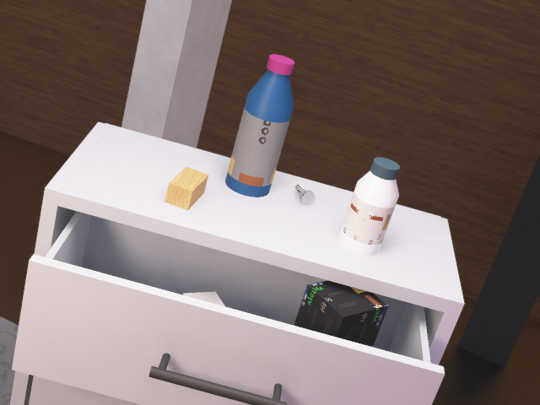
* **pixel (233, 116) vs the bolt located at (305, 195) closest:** The bolt located at (305, 195).
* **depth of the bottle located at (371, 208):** 38 inches.
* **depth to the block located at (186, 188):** 38 inches.
